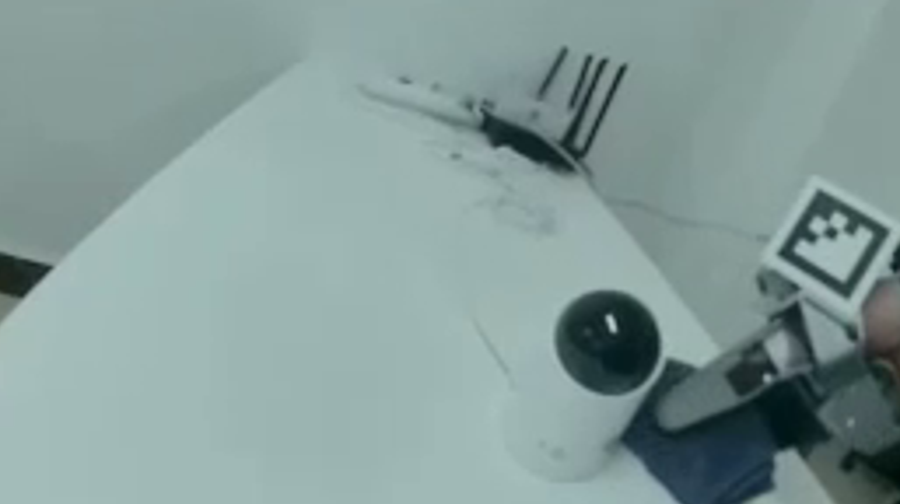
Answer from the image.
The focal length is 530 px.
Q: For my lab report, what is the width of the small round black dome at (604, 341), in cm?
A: Approximately 5.2 cm
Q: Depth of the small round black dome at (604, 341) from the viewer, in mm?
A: Approximately 262 mm
